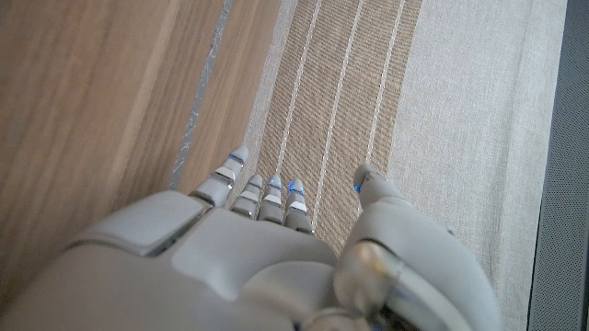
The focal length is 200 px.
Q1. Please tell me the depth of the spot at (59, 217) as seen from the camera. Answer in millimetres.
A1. 115 millimetres.

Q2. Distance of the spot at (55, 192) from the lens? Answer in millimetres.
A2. 110 millimetres.

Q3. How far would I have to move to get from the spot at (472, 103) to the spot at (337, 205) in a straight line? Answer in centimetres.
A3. 46.4 centimetres.

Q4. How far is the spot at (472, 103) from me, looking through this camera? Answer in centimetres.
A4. 56.7 centimetres.

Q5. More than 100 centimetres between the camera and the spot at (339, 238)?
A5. No.

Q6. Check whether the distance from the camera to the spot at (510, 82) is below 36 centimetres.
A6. No.

